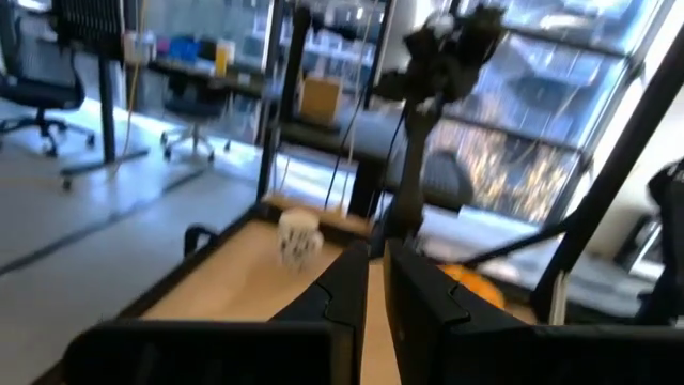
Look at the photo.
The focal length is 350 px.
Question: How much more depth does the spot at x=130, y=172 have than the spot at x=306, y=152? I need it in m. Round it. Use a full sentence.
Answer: In this image, the spot at x=130, y=172 is behind the spot at x=306, y=152 by roughly 1.5 meters.

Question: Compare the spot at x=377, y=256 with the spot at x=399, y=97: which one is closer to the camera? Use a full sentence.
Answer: For the spot at x=377, y=256 versus the spot at x=399, y=97, closer to the camera is the spot at x=399, y=97.

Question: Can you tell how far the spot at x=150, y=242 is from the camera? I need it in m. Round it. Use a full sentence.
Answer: The camera depth at the spot at x=150, y=242 is 2.0 meters.

